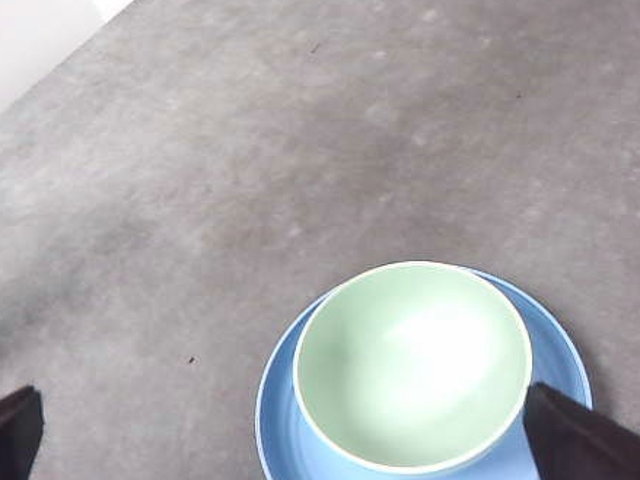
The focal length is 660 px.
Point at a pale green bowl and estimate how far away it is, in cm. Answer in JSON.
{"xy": [411, 359], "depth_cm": 43.3}
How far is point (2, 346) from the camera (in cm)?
56.3
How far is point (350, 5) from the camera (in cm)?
72.7
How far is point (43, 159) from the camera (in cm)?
71.9
